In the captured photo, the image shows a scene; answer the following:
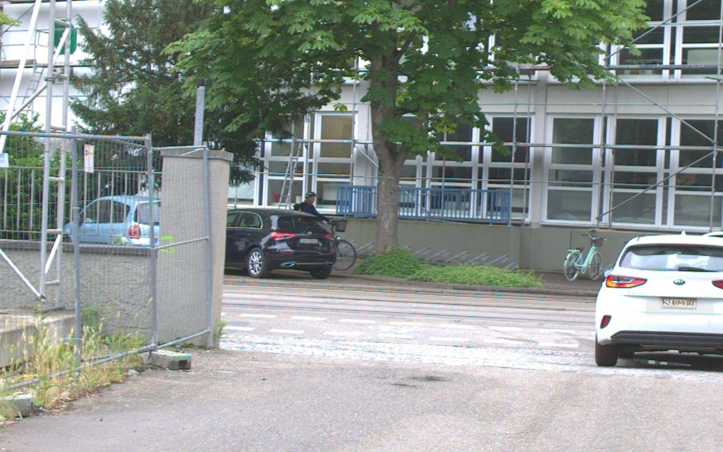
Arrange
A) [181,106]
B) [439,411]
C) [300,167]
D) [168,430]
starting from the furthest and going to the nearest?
[300,167]
[181,106]
[439,411]
[168,430]

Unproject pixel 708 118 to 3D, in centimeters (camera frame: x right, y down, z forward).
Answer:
(877, -271, 4393)

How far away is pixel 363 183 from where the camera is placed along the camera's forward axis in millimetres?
47906

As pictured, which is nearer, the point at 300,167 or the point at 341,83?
the point at 341,83

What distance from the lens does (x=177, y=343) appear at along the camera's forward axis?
51.3 feet

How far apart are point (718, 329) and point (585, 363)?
176cm

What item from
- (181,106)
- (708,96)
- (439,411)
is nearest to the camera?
(439,411)

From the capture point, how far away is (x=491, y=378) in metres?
15.6

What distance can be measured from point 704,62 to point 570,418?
1244 inches

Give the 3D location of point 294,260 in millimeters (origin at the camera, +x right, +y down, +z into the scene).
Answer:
(-1376, 705, 35719)

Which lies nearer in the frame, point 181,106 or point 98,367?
point 98,367

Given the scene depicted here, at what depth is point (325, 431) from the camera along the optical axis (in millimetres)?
11695

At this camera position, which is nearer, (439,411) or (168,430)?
(168,430)

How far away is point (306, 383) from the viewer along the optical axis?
14512 mm

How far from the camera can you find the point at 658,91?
44510mm

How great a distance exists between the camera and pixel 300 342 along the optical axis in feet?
63.2

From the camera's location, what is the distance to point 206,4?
41.0 meters

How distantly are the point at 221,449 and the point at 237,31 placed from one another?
1083 inches

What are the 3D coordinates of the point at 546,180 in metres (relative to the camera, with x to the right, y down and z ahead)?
(4.94, -1.21, 46.42)

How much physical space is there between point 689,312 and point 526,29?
23003 millimetres

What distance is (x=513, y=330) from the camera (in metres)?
23.7

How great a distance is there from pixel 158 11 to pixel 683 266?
84.4ft

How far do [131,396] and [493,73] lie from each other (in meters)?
26.1
